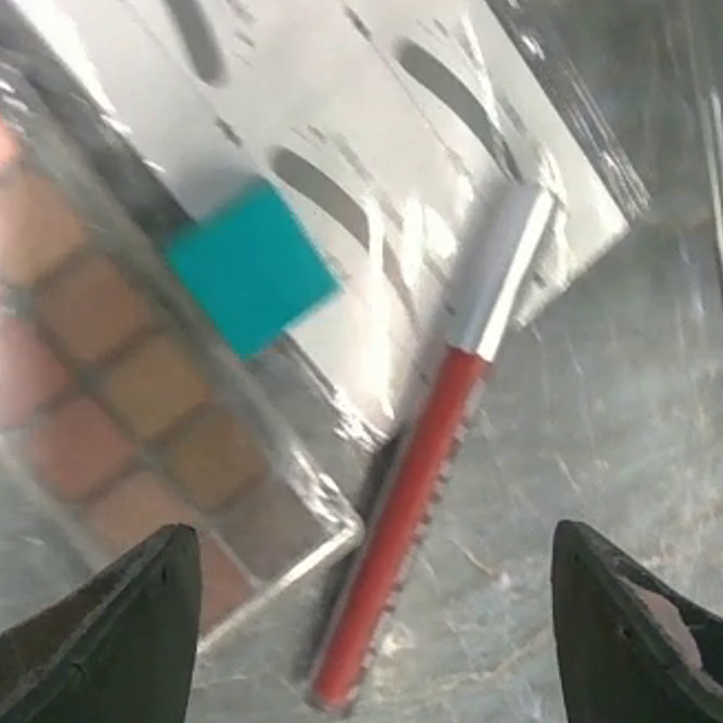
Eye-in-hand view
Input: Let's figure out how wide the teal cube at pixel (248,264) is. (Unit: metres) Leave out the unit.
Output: 0.025
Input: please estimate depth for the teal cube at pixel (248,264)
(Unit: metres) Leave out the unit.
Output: 0.183
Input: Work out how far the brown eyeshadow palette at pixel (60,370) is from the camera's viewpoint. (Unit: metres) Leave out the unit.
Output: 0.200
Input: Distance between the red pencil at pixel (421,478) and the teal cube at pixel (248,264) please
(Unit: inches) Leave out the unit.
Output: 2.6
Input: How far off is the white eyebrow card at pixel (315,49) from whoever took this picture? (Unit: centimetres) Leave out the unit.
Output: 20.1
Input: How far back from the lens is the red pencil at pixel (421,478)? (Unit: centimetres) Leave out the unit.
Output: 22.0
